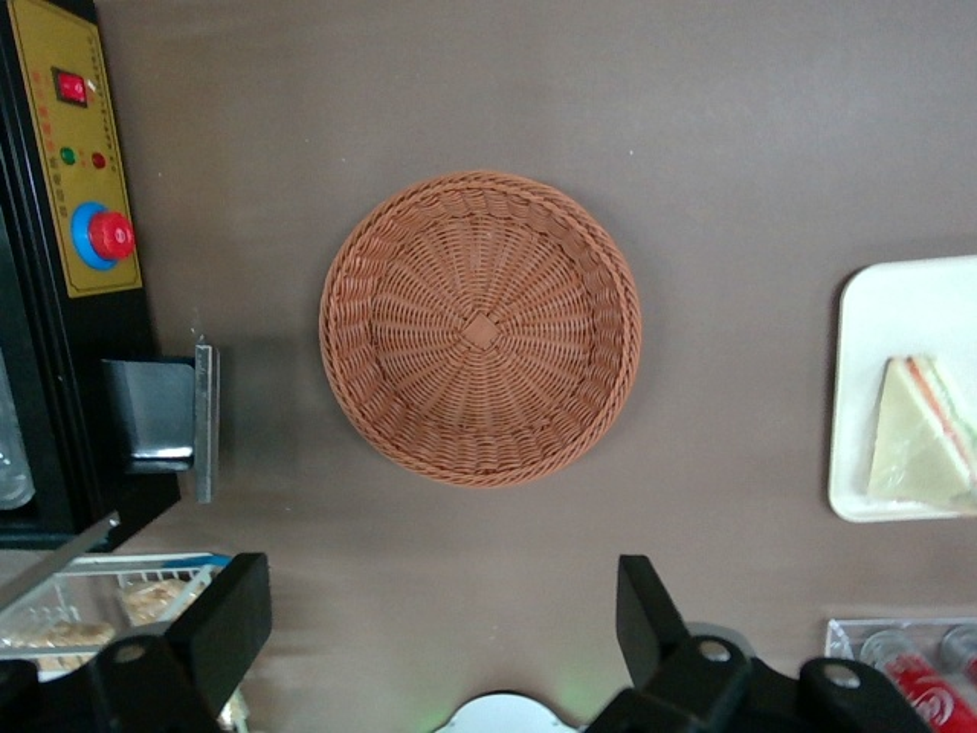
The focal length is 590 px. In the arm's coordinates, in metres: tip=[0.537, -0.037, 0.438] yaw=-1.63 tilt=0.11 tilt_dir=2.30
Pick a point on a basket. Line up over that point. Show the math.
Basket: pixel (481, 327)
Where the gripper would land: (511, 322)
Error right in the image ≈ -0.029 m
Error up in the image ≈ -0.005 m
Image right, in the arm's axes = (cos(yaw), sin(yaw)) = (cos(-1.63), sin(-1.63)) = (-0.059, -0.998)
Image up, in the arm's axes = (-sin(yaw), cos(yaw)) = (0.998, -0.059)
Move = error right × image right + error up × image up = -0.029 × (-0.059, -0.998) + (-0.005) × (0.998, -0.059) = (-0.003, 0.029) m
Target = tip + move = (0.537, -0.037) + (-0.003, 0.029) = (0.534, -0.008) m
Distance to move = √((-0.003)² + 0.029²) = 0.029 m
Lined up before the move (within 0.02 m)? 0.029 ≥ 0.02, so no
